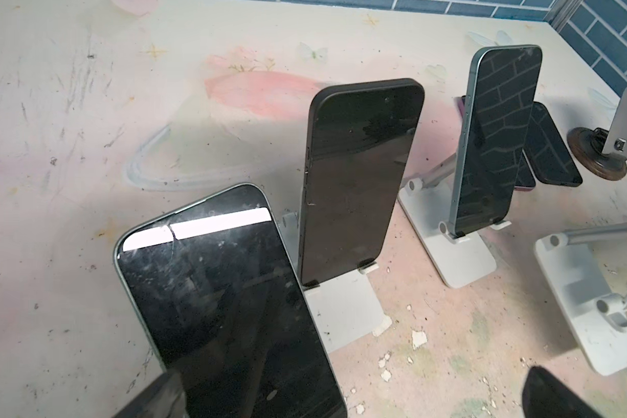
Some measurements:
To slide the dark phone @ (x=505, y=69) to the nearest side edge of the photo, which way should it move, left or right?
right
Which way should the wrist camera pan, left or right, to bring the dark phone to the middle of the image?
right
